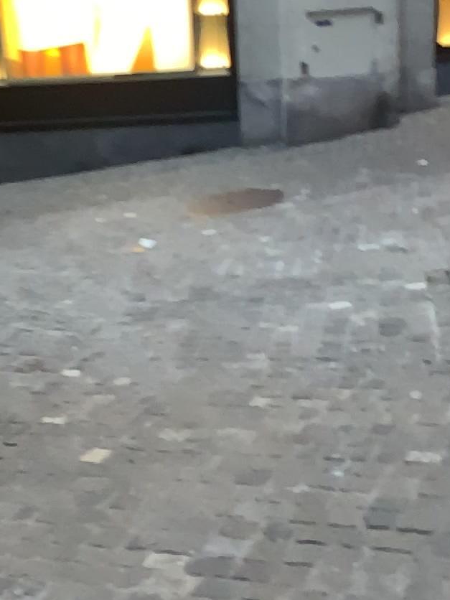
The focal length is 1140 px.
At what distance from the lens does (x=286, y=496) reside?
9.96 ft

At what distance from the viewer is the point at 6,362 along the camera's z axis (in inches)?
178

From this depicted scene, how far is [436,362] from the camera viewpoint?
403 cm

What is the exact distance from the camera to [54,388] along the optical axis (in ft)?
13.7

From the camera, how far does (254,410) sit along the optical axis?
12.2ft

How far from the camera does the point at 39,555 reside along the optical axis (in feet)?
9.25
